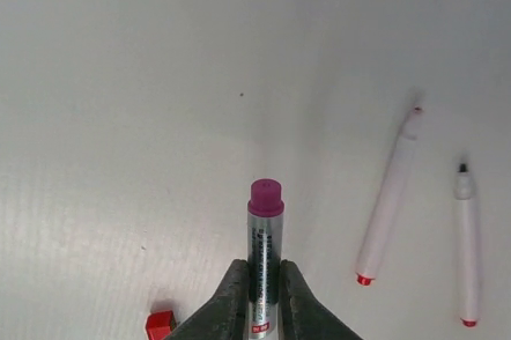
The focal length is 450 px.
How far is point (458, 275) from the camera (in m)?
0.224
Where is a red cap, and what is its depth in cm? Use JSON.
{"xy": [160, 325], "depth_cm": 21.2}
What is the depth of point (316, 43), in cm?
17.9
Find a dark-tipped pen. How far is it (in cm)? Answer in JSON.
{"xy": [466, 251], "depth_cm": 21.7}
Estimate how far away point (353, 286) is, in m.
0.222
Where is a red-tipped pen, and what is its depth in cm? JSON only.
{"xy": [390, 198], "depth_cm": 20.4}
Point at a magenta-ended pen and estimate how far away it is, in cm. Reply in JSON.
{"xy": [265, 241], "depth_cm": 13.4}
